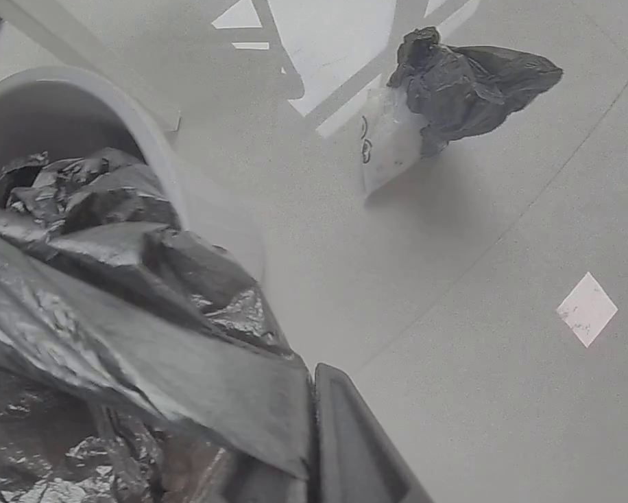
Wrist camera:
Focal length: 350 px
- the depth at the surface at (520, 239)?
- 35.6 cm.
- depth from camera for the surface at (395, 87)
- 29.3 cm.
- What's the straight distance from the surface at (430, 3) over to the surface at (585, 106)?
- 23.4 cm.
